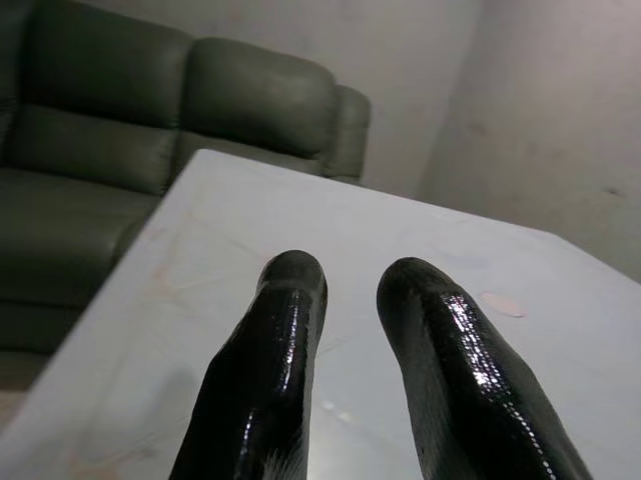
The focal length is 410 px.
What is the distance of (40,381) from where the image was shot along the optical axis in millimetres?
207

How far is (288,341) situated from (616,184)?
1063mm

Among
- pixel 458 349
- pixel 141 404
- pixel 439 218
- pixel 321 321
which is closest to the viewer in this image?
pixel 458 349

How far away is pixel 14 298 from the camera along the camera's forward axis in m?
0.887

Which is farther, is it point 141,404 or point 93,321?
point 93,321

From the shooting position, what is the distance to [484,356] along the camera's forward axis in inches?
2.48

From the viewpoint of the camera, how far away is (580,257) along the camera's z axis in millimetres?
741

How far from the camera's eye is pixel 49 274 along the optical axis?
0.872 m

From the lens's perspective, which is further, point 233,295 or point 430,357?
point 233,295

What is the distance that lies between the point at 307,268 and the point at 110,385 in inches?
7.22

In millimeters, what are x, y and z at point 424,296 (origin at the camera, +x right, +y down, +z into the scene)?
(19, 10, 78)

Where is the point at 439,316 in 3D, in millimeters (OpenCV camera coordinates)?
(20, 13, 71)

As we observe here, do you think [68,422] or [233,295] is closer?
[68,422]

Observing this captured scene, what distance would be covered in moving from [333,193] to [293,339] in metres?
0.707

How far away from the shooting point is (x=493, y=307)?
438mm

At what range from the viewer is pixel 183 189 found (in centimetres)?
52.2

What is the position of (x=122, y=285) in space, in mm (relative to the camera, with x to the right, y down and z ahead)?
(-150, 32, 300)

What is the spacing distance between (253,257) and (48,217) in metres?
0.802

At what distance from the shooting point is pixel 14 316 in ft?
3.013

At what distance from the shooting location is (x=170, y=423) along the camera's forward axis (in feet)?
0.674

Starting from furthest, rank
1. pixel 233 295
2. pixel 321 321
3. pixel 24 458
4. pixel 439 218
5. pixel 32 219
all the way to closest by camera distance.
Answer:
1. pixel 32 219
2. pixel 439 218
3. pixel 233 295
4. pixel 24 458
5. pixel 321 321

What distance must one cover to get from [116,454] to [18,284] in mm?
889

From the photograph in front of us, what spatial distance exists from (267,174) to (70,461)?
0.641 meters
